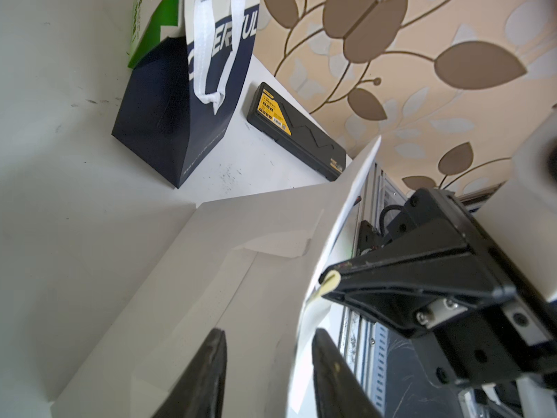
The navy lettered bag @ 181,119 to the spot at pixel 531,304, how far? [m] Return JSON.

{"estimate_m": 0.270}

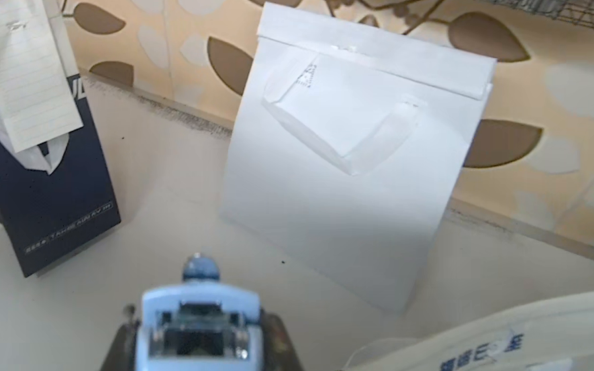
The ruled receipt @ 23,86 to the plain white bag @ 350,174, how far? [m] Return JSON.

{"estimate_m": 0.341}

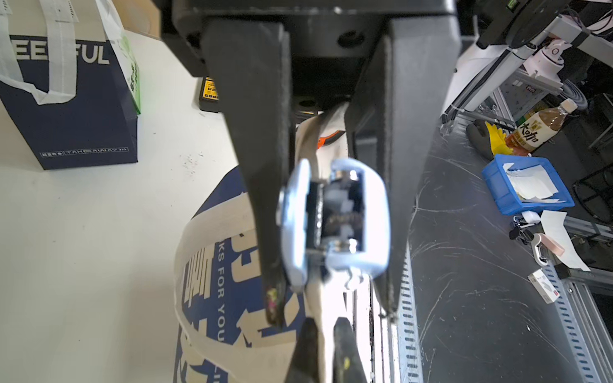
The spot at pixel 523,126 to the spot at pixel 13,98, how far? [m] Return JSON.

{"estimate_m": 0.990}

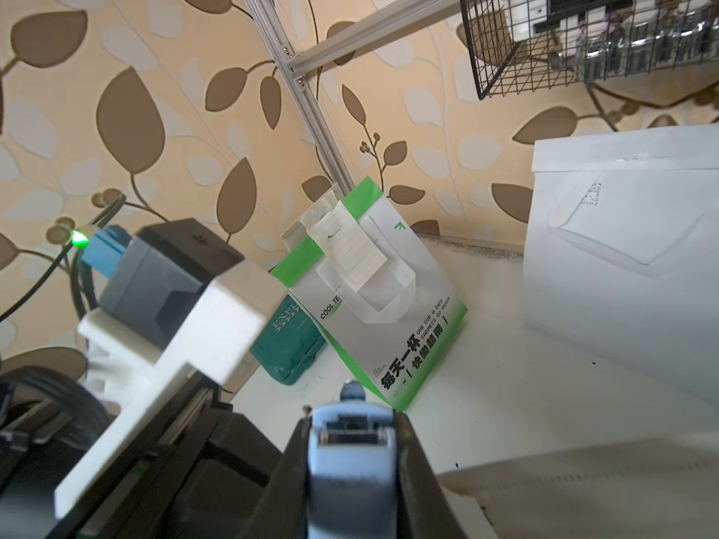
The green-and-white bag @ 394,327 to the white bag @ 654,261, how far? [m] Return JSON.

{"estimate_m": 0.296}

